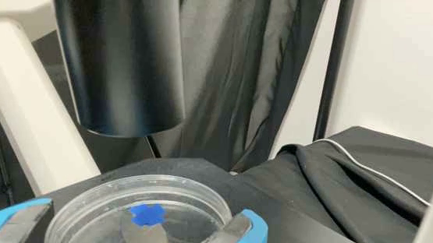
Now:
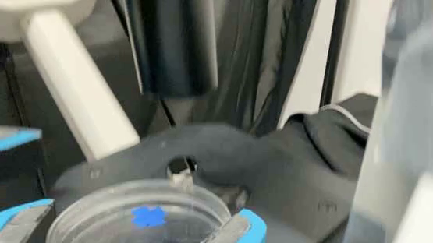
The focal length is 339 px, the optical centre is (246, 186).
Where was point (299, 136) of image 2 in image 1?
[290, 169]
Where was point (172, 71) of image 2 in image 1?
[119, 107]
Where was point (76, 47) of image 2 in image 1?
[32, 66]
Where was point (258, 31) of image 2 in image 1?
[253, 59]
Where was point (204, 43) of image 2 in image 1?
[167, 72]
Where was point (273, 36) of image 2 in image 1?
[268, 64]
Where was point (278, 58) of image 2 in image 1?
[273, 86]
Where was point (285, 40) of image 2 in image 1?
[280, 69]
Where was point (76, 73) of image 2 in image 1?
[28, 96]
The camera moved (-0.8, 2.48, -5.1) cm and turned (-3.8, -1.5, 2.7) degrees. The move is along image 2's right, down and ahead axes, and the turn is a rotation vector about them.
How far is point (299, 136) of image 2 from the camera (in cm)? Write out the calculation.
In image 1: (290, 169)
Lens distortion: small
Corrected for the turn = (290, 169) rotated by (3.8, 1.5, -2.7) degrees = (298, 144)
Disparity in y = 144 - 136 = 8 px, too small to triangulate
Estimated depth ≈ 80.8 cm
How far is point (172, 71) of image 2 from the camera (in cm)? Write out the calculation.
In image 1: (119, 107)
Lens distortion: small
Corrected for the turn = (119, 107) rotated by (3.8, 1.5, -2.7) degrees = (123, 90)
Disparity in x = 123 - 172 = -49 px
Pixels from centre = 123 - 246 = -123 px
Depth = (focal length × move right - pixels from centre × move ahead) / disparity = (339 × (-0.8) - (-123) × (-5.1)) / (-49) = (-271.2 - 627.3) / (-49) = -898.5 / (-49) = 18.3 cm
